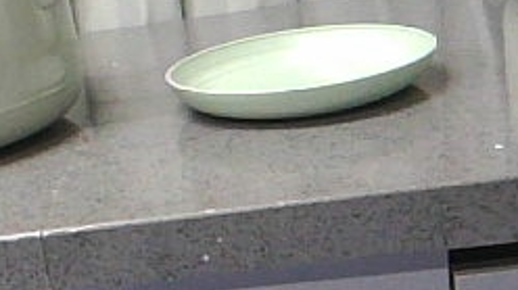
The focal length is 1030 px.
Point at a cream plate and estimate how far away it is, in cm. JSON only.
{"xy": [314, 57], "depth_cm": 83.5}
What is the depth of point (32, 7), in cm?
71.9
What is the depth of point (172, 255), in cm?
58.2
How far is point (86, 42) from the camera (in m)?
1.13
